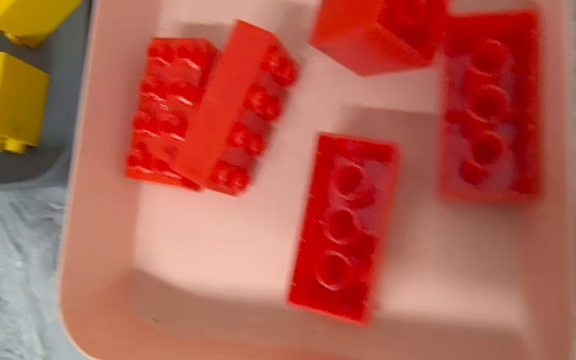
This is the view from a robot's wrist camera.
Which is nearer in depth, the spot at pixel [186, 285] or the spot at pixel [395, 186]?
The spot at pixel [395, 186] is the nearer one.
Which is nearer in depth, the spot at pixel [471, 99] or the spot at pixel [122, 21]?
The spot at pixel [471, 99] is the nearer one.
Find the depth of the spot at pixel [251, 101].
Depth: 19.3 centimeters.
What depth would a depth sensor at the camera report for the spot at pixel [96, 8]?
The spot at pixel [96, 8] sits about 21.0 centimeters away.
distance camera the spot at pixel [407, 72]
20.6 centimeters, roughly.
